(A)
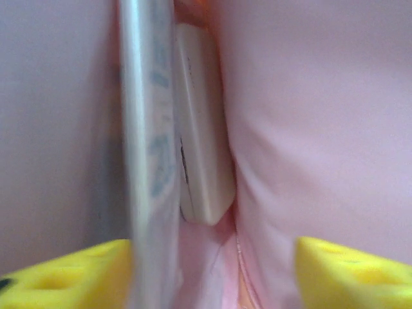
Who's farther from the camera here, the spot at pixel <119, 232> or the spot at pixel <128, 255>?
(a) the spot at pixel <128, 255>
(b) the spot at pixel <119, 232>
b
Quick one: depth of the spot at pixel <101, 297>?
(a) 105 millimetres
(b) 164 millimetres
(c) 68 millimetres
c
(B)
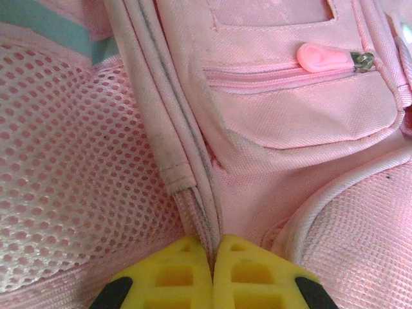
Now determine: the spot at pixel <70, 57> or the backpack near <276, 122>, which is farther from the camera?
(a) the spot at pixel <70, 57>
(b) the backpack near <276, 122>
b
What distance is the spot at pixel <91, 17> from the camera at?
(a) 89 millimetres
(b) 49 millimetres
a
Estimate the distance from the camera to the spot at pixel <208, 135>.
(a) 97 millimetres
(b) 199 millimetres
a
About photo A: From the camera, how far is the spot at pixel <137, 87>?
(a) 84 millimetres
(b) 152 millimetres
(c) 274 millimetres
a
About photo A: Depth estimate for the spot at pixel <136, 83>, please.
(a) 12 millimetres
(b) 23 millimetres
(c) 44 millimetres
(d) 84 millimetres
d
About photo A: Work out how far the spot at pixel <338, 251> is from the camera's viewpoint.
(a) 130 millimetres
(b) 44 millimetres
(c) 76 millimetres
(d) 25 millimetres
c
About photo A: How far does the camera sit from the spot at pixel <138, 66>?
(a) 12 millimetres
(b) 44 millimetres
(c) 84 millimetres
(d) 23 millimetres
c
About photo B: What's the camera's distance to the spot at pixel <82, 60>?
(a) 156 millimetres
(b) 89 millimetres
b
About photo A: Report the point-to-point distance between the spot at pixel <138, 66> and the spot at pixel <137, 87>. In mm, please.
7 millimetres.
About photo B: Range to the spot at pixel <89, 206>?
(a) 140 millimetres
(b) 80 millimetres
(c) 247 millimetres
b
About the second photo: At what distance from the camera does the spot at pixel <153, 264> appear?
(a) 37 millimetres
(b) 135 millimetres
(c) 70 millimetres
c
